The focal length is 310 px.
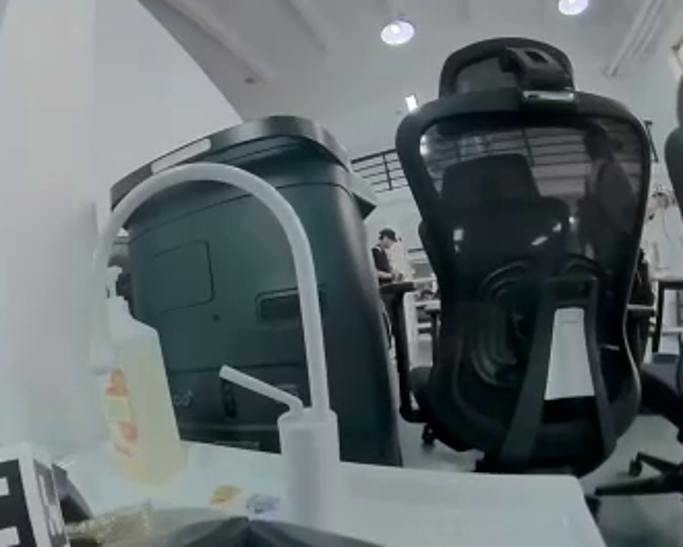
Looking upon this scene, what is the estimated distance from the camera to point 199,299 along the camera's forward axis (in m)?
0.552

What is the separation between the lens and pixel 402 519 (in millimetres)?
242

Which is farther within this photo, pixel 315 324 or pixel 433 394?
pixel 433 394

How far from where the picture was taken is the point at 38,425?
31.7cm

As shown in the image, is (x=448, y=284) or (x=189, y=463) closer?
(x=189, y=463)

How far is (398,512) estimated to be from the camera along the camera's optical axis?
250mm

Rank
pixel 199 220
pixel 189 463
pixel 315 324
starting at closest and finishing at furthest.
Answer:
pixel 315 324
pixel 189 463
pixel 199 220

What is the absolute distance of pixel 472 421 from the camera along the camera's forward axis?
1.850ft

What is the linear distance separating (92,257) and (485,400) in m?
0.836

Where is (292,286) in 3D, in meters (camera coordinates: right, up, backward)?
(-0.081, -0.021, -0.536)

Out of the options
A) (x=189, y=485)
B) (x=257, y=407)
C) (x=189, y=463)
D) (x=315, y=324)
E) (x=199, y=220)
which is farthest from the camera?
(x=199, y=220)

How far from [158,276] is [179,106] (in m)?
2.093

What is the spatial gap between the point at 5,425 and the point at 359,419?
65.3 centimetres

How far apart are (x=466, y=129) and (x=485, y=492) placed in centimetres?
55.3

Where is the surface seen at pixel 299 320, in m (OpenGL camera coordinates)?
(-0.070, -0.077, -0.529)

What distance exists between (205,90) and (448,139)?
2604mm

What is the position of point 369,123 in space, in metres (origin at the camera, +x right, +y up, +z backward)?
(0.522, 2.489, -5.400)

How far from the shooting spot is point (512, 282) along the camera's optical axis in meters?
0.600

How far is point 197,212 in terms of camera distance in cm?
57.3

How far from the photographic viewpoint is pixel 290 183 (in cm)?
57.0

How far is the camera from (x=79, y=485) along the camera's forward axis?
0.876ft

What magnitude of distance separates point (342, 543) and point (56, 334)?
596 mm
